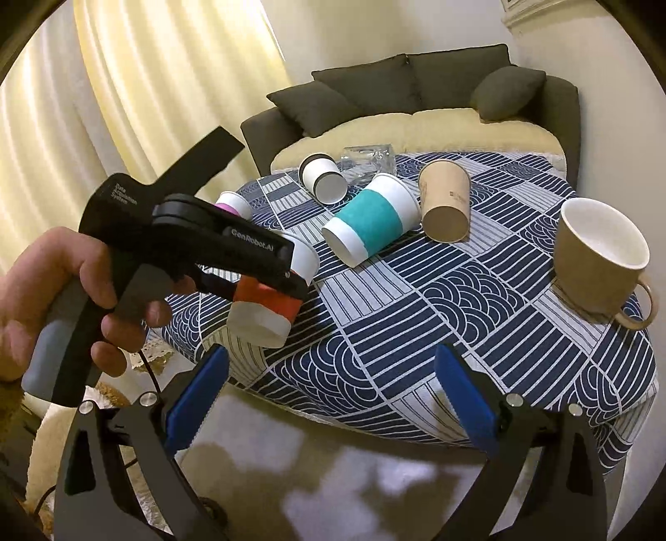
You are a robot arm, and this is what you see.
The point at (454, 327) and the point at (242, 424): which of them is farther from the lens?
point at (242, 424)
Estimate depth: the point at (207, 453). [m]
0.531
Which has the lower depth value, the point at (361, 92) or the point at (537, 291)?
point at (537, 291)
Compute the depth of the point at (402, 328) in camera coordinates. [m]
0.194
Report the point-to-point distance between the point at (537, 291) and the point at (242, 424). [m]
0.711
